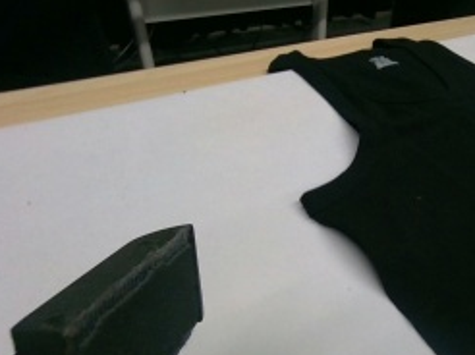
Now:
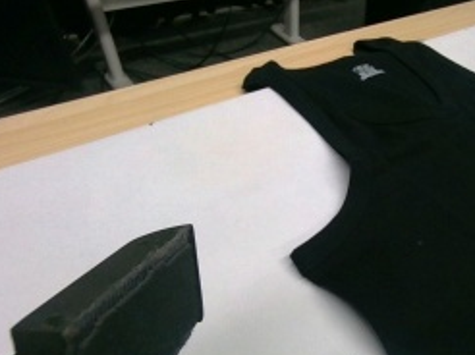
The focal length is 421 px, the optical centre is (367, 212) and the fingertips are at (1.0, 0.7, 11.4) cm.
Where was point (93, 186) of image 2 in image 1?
[130, 136]
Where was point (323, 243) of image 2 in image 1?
[331, 192]
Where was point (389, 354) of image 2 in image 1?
[383, 283]
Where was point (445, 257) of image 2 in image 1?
[442, 211]
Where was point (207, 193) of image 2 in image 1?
[230, 148]
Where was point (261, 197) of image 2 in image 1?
[278, 154]
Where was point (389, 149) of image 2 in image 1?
[396, 123]
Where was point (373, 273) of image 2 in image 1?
[374, 217]
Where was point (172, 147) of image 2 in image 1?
[202, 112]
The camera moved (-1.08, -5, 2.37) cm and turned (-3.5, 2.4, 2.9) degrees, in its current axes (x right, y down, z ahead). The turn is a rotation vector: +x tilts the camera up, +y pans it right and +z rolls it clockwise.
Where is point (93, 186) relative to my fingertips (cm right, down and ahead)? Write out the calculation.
Same point in image 1: (130, 136)
Lens distortion: small
Without the rotation = (130, 136) rotated by (3.5, -2.4, -2.9) degrees = (99, 120)
Shift in y = 120 - 186 = -66 px
Pixels from centre = 120 - 212 = -92 px
Depth = (focal length × move down - pixels from centre × move ahead) / shift = (421 × (-5) - (-92) × 2.37) / (-66) = (-2105 - (-218.04)) / (-66) = -1886.96 / (-66) = 28.6 cm
Right of the camera ≈ -18.8 cm
Down from the camera ≈ -1.8 cm
Offset = (right, down, depth) - fingertips = (-18.8, -1.8, 28.6) - (1.0, 0.7, 11.4) = (-19.8, -2.5, 17.2) cm
Between the fingers? no
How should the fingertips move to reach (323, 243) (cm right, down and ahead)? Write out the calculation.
Same point in image 1: (331, 192)
Lens distortion: small
Without the rotation = (331, 192) rotated by (3.5, -2.4, -2.9) degrees = (311, 168)
Shift in y = 168 - 243 = -75 px
Pixels from centre = 168 - 212 = -44 px
Depth = (focal length × move down - pixels from centre × move ahead) / shift = (421 × (-5) - (-44) × 2.37) / (-75) = (-2105 - (-104.28)) / (-75) = -2000.72 / (-75) = 26.7 cm
Right of the camera = (x - centre x) × depth / focal length = (323 - 367) × 26.7 / 421 = -2.8 cm
Down from the camera = (y - centre y) × depth / focal length = (243 - 212) × 26.7 / 421 = 2.0 cm
Offset = (right, down, depth) - fingertips = (-2.8, 2.0, 26.7) - (1.0, 0.7, 11.4) = (-3.8, 1.3, 15.3) cm
Between the fingers? no
